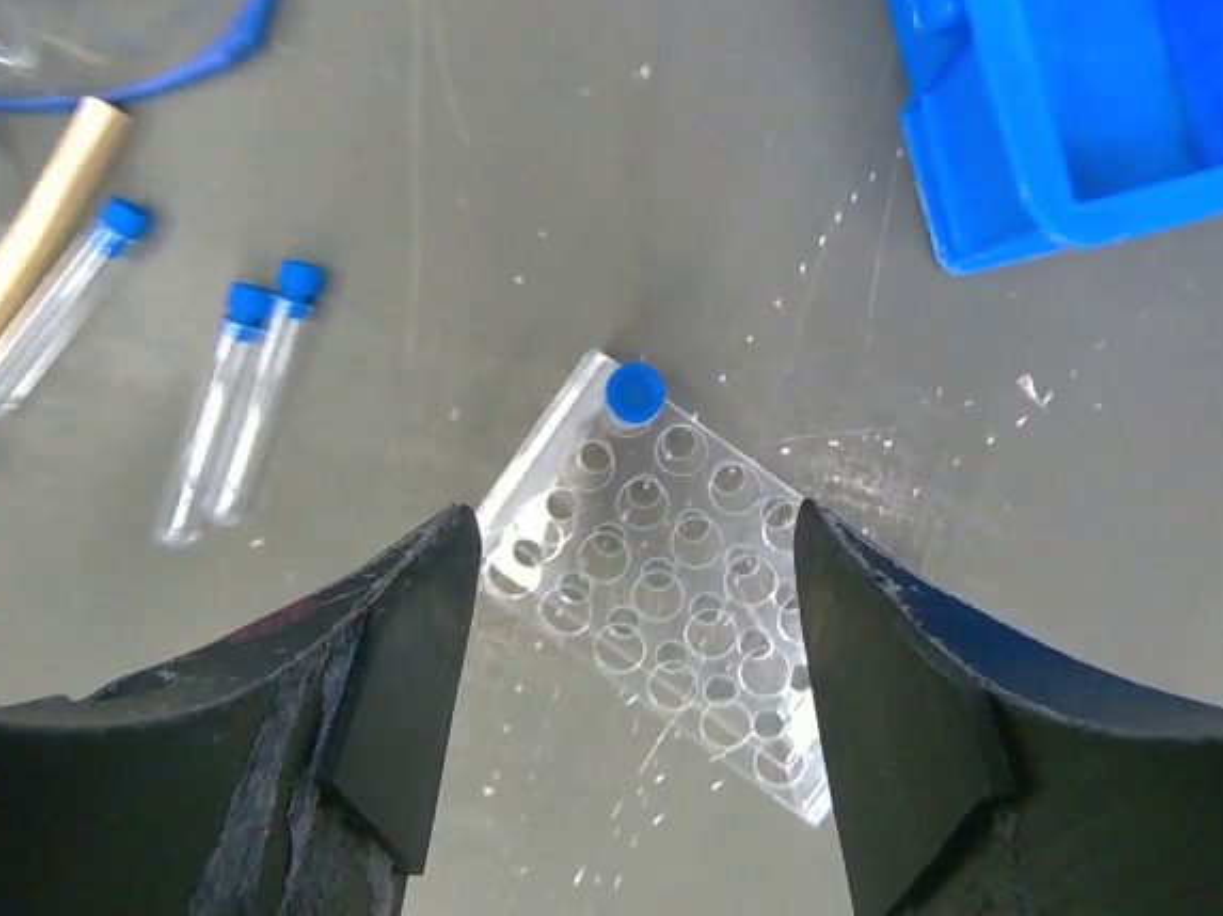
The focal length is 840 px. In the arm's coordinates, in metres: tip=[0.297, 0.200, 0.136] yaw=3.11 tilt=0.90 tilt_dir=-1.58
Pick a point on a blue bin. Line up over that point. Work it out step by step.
Blue bin: at (1123, 52)
Where the gripper would land: (649, 481)
Gap right in the picture ≈ 0.148 m
Gap up in the picture ≈ 0.137 m
Picture right, in the arm's axes = (cos(yaw), sin(yaw)) = (cos(3.11), sin(3.11)) = (-1.000, 0.032)
Picture up, in the arm's axes = (-sin(yaw), cos(yaw)) = (-0.032, -1.000)
Move = gap right × picture right + gap up × picture up = 0.148 × (-1.000, 0.032) + 0.137 × (-0.032, -1.000) = (-0.152, -0.132) m
Target = tip + move = (0.297, 0.200) + (-0.152, -0.132) = (0.145, 0.068) m
Length of the move = √((-0.152)² + (-0.132)²) = 0.201 m
Lined up before moving (within 0.02 m)? 0.201 ≥ 0.02, so no
